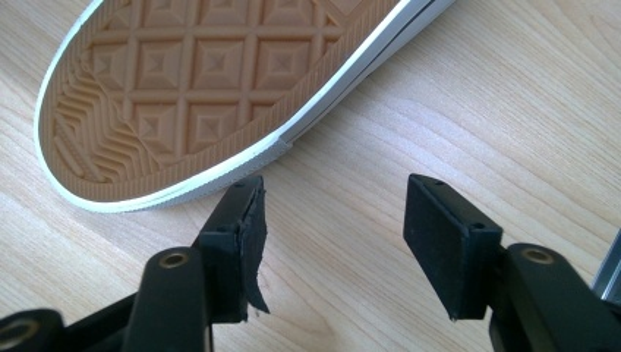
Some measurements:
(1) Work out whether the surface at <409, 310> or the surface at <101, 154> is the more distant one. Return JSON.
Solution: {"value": "surface at <409, 310>"}
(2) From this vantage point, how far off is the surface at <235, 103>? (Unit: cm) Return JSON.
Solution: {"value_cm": 11.4}
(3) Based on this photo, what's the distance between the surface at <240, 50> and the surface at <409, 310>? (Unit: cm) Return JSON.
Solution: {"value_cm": 14.3}
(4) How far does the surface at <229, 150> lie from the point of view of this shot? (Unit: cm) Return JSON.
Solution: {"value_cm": 11.3}
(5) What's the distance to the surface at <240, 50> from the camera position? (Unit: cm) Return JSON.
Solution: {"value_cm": 11.5}
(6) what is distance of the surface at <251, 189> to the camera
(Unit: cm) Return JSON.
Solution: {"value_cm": 11.2}
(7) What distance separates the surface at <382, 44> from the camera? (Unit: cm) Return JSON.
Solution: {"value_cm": 11.6}
